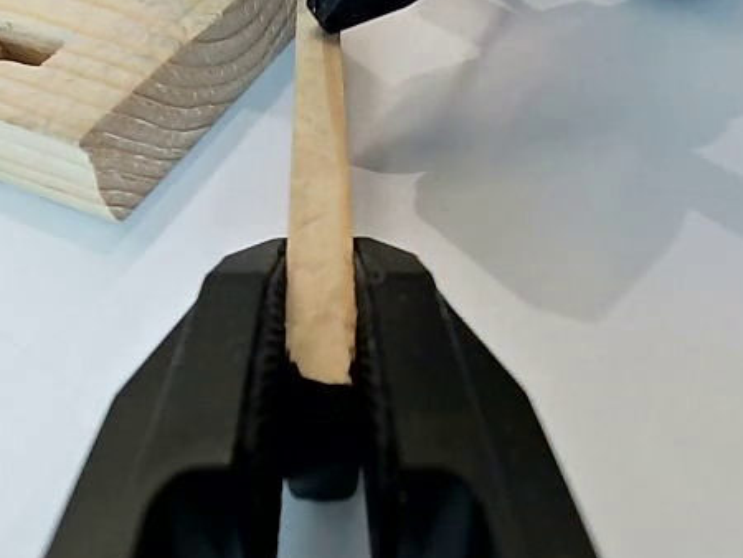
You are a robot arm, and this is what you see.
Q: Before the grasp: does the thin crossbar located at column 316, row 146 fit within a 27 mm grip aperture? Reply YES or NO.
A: YES.
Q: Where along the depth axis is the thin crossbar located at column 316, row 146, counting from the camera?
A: The thin crossbar located at column 316, row 146 lies at roughly 9.8 cm from the camera.
